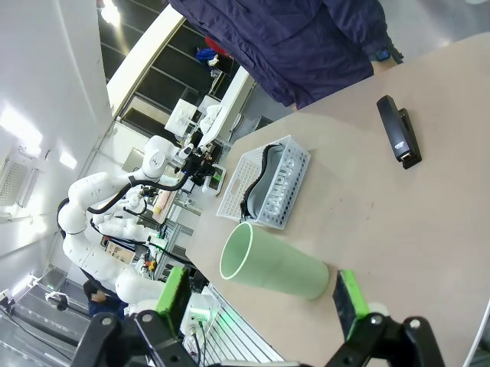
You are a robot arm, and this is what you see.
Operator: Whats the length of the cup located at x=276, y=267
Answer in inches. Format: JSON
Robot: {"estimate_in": 6.8}
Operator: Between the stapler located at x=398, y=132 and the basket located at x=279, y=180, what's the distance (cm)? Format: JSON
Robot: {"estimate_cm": 29.4}
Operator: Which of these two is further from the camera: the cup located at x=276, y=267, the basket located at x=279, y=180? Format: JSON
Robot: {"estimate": "basket"}
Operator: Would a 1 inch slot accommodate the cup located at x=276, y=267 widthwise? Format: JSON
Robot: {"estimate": false}
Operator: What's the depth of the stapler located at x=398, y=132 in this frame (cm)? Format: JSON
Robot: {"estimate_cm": 35.5}
